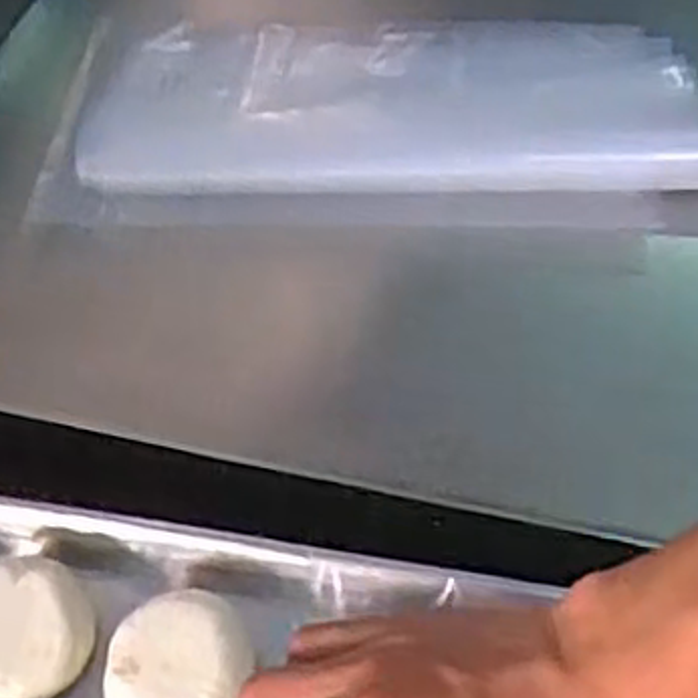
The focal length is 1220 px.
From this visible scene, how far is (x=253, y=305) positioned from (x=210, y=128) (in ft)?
0.44

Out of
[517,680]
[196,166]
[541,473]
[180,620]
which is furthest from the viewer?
[196,166]

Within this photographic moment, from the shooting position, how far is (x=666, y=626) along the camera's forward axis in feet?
1.24

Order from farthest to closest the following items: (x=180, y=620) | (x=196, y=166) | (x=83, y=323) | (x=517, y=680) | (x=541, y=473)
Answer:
(x=196, y=166) > (x=83, y=323) > (x=541, y=473) > (x=180, y=620) > (x=517, y=680)

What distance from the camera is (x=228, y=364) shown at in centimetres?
61.1

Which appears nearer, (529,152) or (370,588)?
(370,588)

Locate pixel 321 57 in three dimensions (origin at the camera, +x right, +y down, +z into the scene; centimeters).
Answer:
(-1.7, -18.0, 74.7)

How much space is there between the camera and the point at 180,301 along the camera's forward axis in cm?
63.9

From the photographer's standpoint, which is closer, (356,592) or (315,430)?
(356,592)

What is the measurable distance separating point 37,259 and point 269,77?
176 mm

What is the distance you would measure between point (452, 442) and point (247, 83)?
0.899 ft

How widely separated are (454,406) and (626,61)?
273mm

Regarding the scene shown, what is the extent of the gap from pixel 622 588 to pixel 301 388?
24.3 centimetres

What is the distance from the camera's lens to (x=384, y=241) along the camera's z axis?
65.7 cm

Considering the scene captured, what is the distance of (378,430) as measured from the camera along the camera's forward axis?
0.59m

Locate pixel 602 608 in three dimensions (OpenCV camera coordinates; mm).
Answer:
(82, 83, 390)

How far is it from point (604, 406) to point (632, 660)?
0.794 ft

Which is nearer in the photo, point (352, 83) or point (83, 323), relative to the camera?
point (83, 323)

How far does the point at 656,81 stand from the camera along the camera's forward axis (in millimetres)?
718

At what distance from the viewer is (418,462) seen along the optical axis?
1.876ft

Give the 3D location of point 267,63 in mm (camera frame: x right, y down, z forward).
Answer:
(-49, -173, 738)

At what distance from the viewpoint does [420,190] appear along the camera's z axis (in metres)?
0.68

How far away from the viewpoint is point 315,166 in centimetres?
69.4
